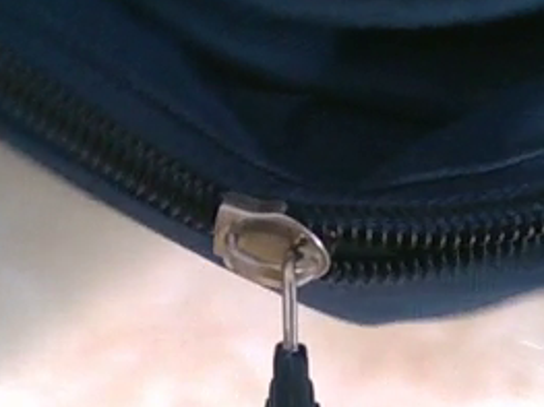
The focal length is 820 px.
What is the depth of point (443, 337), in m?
0.171
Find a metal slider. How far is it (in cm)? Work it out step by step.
Pixel: (269, 240)
Endpoints: (215, 218), (325, 273)
Size in pixels = √((325 − 215)² + (273 − 218)²) = 123 px
Physical size ≈ 1.6 cm
Depth = focal length × physical size / size in pixels = 820 × 1.6 / 123 = 10.7 cm
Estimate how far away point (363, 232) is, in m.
0.108
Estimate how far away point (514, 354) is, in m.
0.175
